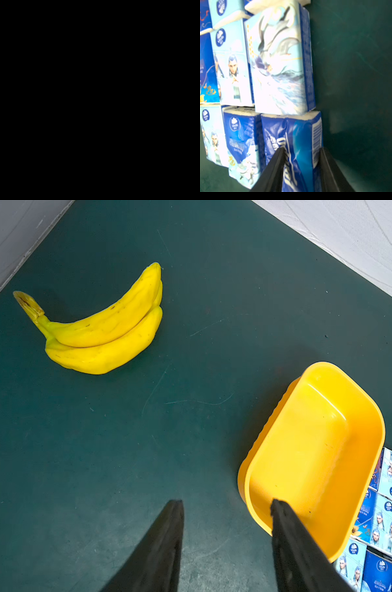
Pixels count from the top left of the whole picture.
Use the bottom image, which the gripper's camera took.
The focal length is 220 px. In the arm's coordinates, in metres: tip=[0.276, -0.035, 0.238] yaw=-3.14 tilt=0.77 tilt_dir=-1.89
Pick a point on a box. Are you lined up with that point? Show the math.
Box: at (315, 451)
Going straight down, the gripper lands at: (181, 472)
Offset right in the picture ≈ 0.216 m
Offset up in the picture ≈ 0.027 m
Picture right, in the arm's axes = (cos(yaw), sin(yaw)) = (cos(-3.14), sin(-3.14)) = (-1.000, -0.002)
Picture up, in the arm's axes = (-sin(yaw), cos(yaw)) = (0.002, -1.000)
Move = offset right × picture right + offset up × picture up = 0.216 × (-1.000, -0.002) + 0.027 × (0.002, -1.000) = (-0.216, -0.027) m
Goal = tip + move = (0.276, -0.035) + (-0.216, -0.027) = (0.060, -0.062) m
Length of the move = √((-0.216)² + (-0.027)²) = 0.218 m
Lined up (within 0.02 m)? 0.218 ≥ 0.02, so no
